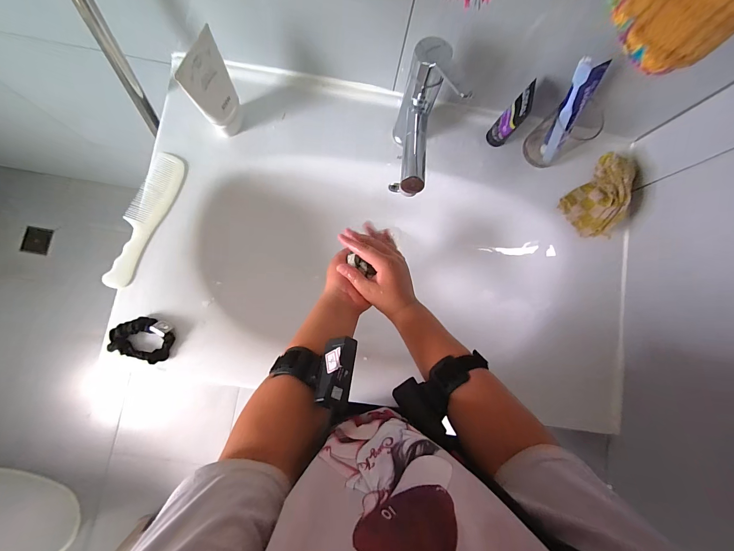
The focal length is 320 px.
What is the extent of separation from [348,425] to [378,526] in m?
0.123

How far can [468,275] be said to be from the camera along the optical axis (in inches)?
25.98

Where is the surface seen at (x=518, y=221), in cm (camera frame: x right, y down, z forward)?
(27.8, -10.0, 58.5)

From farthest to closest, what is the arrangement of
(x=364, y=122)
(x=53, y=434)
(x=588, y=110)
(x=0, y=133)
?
(x=53, y=434) > (x=0, y=133) > (x=364, y=122) > (x=588, y=110)

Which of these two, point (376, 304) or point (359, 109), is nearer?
point (376, 304)

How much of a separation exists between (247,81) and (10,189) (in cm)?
167.1

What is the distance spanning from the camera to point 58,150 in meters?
1.558

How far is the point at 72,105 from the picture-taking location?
156.7 centimetres

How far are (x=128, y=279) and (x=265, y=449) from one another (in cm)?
37.3

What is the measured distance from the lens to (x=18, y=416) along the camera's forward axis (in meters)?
1.410

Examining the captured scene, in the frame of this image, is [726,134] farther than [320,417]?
Yes

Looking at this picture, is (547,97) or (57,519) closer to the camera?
(547,97)

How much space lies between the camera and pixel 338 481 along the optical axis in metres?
0.239

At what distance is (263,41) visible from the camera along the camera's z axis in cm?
55.4

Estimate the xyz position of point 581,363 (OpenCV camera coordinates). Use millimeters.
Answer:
(367, 151, 545)

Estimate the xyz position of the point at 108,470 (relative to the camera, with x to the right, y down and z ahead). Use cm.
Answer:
(-96.8, 73.2, 119.7)

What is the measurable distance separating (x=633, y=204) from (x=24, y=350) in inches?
87.62

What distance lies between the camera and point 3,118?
1357 mm

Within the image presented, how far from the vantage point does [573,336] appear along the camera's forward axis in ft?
1.825

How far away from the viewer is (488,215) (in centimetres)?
60.7

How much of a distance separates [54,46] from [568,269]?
2.195 metres

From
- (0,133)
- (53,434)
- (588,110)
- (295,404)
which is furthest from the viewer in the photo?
(53,434)

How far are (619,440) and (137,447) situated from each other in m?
1.573
